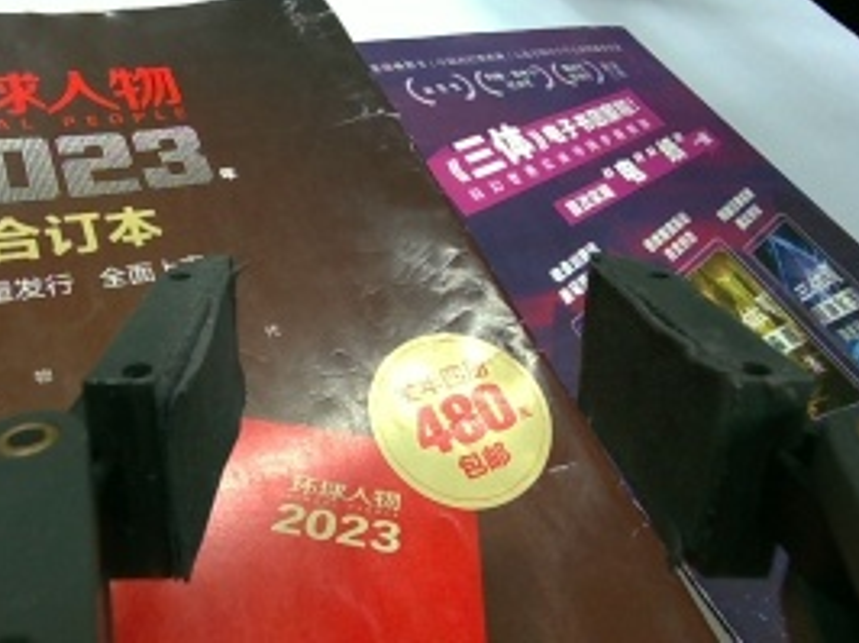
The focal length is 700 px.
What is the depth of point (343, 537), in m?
0.142
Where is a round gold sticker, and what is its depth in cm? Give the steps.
Pixel: (456, 399)
Endpoints: (393, 353), (527, 487)
Span in the image = √((527 - 393)² + (487 - 353)²) = 190 px
True span ≈ 4.4 cm
Depth = focal length · true span / span in the image = 700 · 4.4 / 190 = 16.2 cm
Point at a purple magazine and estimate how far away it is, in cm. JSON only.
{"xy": [586, 159], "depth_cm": 25.3}
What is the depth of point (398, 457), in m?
0.156
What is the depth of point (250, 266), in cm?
17.8
